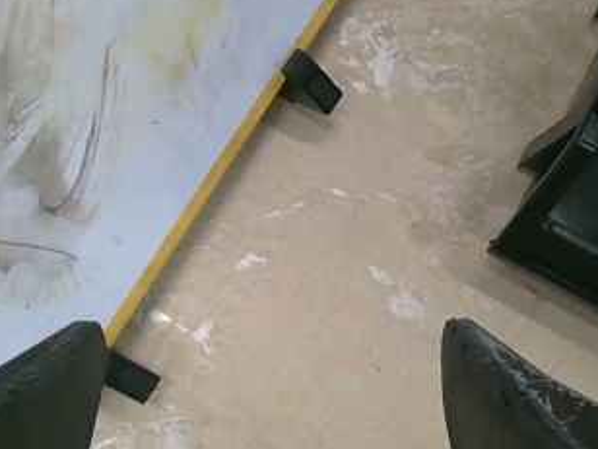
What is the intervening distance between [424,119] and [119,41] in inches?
5.84

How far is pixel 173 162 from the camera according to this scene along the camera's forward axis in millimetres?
310

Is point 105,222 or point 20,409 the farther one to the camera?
point 105,222

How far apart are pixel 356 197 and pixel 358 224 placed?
13 mm

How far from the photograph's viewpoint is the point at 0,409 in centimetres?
9.7

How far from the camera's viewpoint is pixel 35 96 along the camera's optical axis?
0.276 metres

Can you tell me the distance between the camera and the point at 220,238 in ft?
1.127

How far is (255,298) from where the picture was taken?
1.114ft

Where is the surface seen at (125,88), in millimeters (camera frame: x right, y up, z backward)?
(-68, 53, -294)

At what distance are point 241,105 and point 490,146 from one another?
4.84 inches

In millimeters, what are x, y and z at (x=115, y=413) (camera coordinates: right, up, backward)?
(-79, -81, -327)

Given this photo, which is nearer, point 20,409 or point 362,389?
point 20,409

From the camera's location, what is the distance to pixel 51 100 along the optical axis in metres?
0.280

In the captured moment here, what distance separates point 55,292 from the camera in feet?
0.949

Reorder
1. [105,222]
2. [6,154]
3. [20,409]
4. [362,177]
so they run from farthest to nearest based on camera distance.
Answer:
[362,177], [105,222], [6,154], [20,409]

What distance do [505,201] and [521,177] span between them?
1.4cm

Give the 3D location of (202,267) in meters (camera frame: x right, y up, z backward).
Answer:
(-0.043, -0.019, -0.340)

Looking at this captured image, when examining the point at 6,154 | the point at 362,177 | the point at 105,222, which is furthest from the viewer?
the point at 362,177

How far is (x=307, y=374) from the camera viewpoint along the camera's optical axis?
1.101 ft

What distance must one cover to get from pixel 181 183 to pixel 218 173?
17 millimetres

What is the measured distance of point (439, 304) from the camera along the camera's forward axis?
0.345 m

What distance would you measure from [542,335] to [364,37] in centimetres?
16.4
